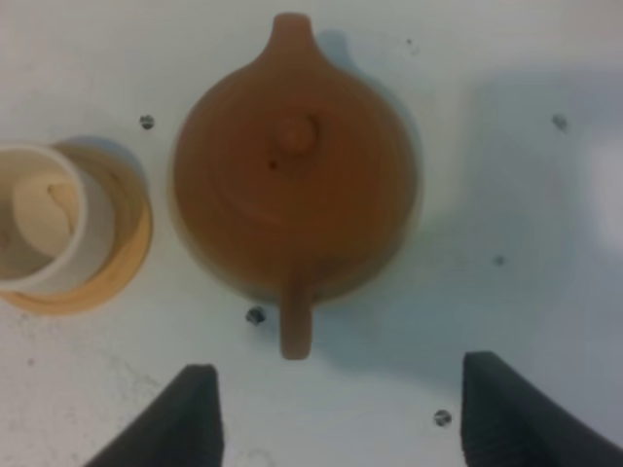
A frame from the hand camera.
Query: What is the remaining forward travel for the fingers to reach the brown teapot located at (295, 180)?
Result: Approximately 8.6 centimeters.
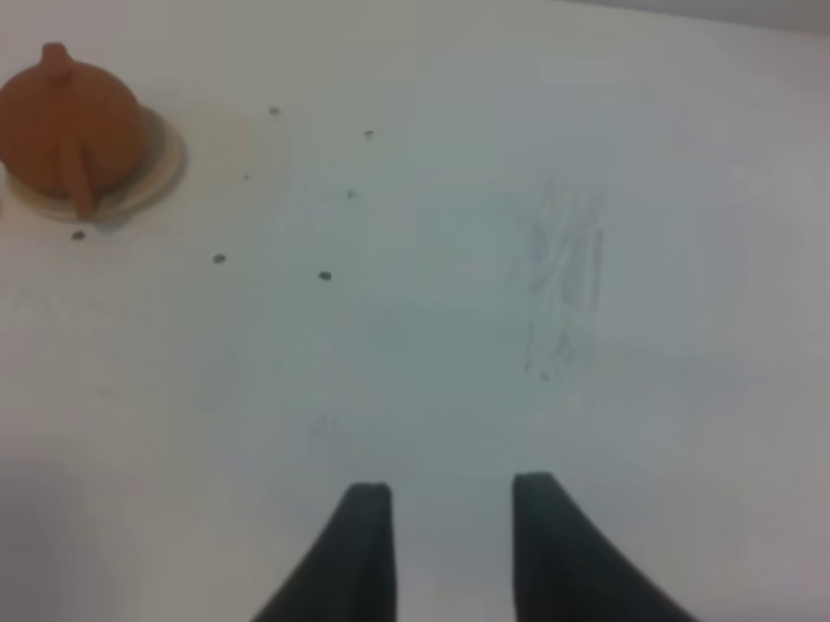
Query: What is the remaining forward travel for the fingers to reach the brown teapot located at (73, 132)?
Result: Approximately 36.0 centimeters.
